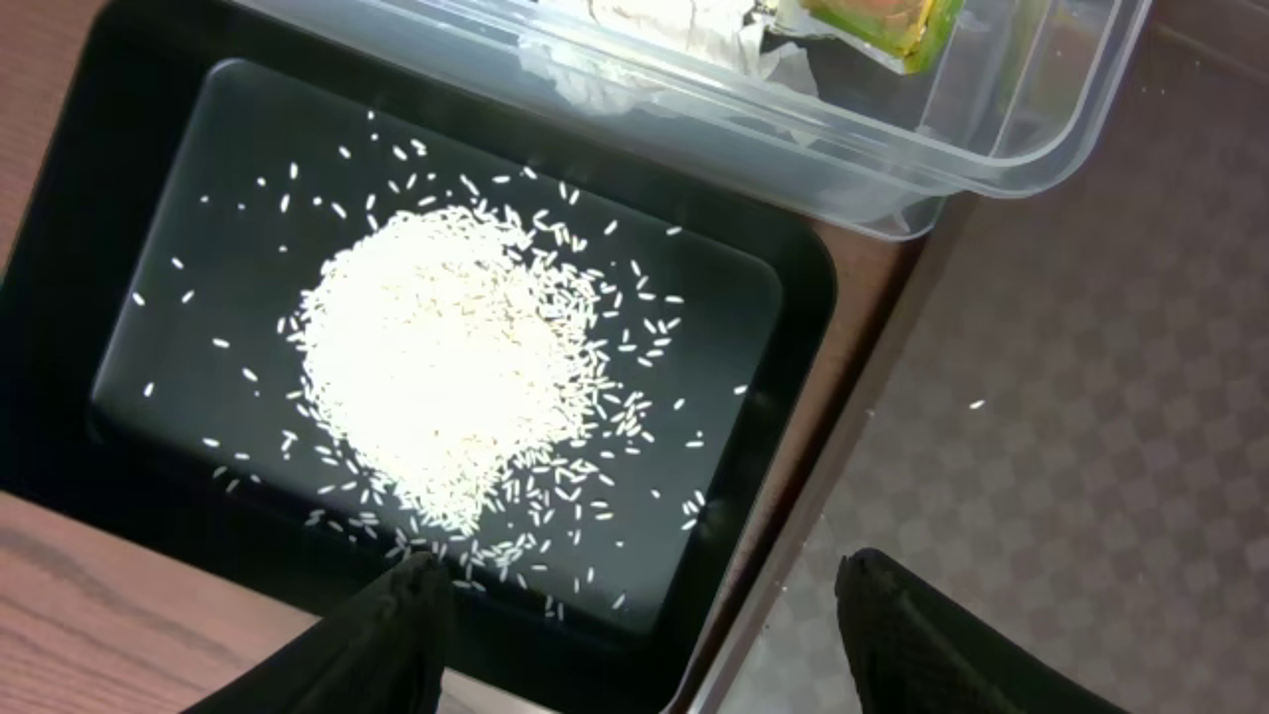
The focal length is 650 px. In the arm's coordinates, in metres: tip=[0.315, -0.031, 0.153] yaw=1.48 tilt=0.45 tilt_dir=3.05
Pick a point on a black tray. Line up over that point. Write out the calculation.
Black tray: pixel (104, 457)
Spot straight below the gripper: (636, 441)
Error right in the picture ≈ -0.218 m
Error up in the picture ≈ -0.010 m
Picture right, in the arm's axes = (cos(yaw), sin(yaw)) = (cos(1.48), sin(1.48)) = (0.091, 0.996)
Picture up, in the arm's axes = (-sin(yaw), cos(yaw)) = (-0.996, 0.091)
Move = error right * picture right + error up * picture up = -0.218 * (0.091, 0.996) + (-0.010) * (-0.996, 0.091) = (-0.010, -0.218) m
Target = tip + move = (0.315, -0.031) + (-0.010, -0.218) = (0.305, -0.249) m
Distance to move = sqrt((-0.010)^2 + (-0.218)^2) = 0.218 m
Already lined up (within 0.02 m)? 0.218 >= 0.02, so no
